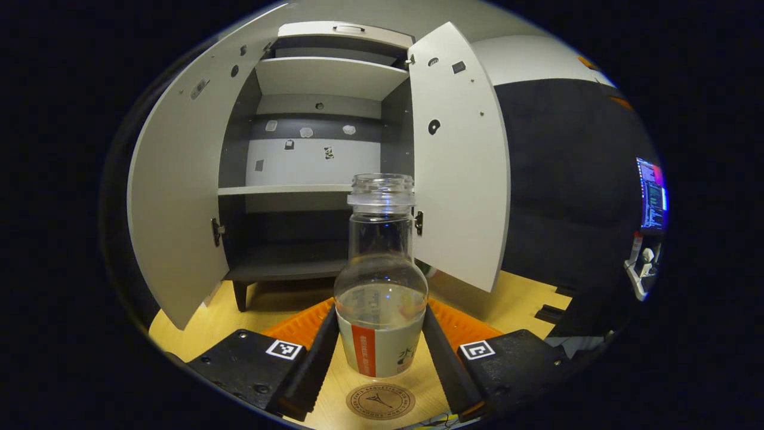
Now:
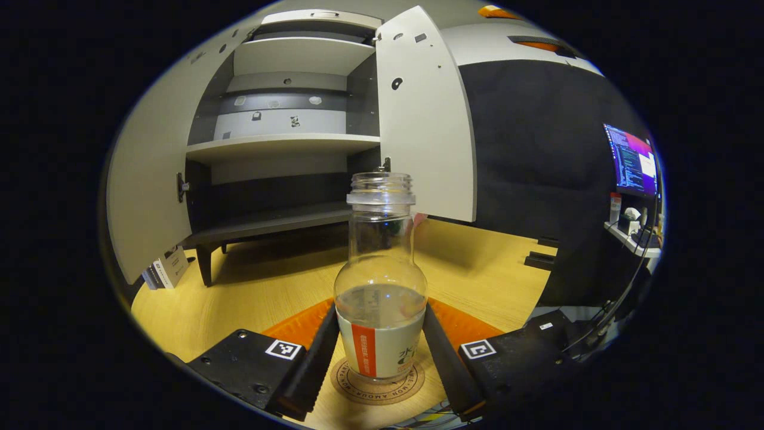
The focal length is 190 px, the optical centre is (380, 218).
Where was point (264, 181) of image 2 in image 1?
[298, 214]
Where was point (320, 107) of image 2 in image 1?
[354, 137]
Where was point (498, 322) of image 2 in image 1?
hidden
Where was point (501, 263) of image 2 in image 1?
[514, 314]
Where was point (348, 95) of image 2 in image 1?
[383, 125]
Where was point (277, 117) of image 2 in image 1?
[311, 147]
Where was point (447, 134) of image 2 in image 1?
[481, 202]
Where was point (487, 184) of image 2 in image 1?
[518, 218]
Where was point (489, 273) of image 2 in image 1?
[498, 326]
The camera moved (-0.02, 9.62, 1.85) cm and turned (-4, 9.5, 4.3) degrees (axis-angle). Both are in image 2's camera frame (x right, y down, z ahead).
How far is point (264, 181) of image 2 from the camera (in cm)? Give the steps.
In image 1: (298, 214)
Lens distortion: too large to triangulate
Depth by eye ≈ 49.2 cm
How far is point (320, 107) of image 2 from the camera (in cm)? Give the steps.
In image 1: (354, 137)
Lens distortion: too large to triangulate
Depth by eye ≈ 55.6 cm
